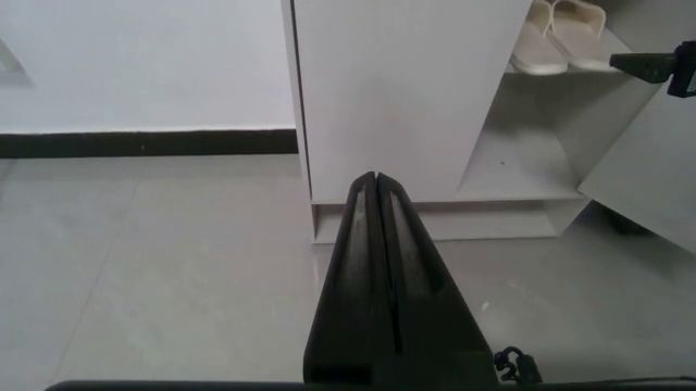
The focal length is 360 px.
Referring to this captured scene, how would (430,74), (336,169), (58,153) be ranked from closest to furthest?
1. (430,74)
2. (336,169)
3. (58,153)

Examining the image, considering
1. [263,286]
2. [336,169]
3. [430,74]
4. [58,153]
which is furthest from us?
[58,153]

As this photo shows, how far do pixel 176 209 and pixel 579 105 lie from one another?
24.81 inches

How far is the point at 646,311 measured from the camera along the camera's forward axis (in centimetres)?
51.7

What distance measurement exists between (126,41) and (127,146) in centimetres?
19.7

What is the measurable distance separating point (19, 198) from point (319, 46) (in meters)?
0.618

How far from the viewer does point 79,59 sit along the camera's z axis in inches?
20.45

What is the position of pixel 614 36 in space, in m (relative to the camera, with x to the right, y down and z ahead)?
(0.329, -0.197, 0.422)

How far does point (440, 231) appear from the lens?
1.889ft

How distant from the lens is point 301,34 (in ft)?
0.964

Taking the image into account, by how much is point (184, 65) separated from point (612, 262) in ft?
2.436

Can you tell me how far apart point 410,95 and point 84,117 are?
0.558 metres

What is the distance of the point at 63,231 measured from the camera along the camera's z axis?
1.849ft

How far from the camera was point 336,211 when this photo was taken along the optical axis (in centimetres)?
57.8

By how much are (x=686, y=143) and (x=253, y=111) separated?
1.885 feet

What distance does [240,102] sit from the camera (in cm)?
58.9

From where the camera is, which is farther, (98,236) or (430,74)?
(98,236)

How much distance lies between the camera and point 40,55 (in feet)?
1.686

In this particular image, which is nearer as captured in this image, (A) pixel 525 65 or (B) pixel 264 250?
(A) pixel 525 65

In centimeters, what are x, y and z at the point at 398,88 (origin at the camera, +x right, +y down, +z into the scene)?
(5.3, -10.7, 34.2)

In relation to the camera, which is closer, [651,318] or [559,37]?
[559,37]

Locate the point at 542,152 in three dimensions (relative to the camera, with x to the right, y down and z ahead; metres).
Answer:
(0.293, -0.069, 0.518)

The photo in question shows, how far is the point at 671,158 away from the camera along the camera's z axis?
38.6cm
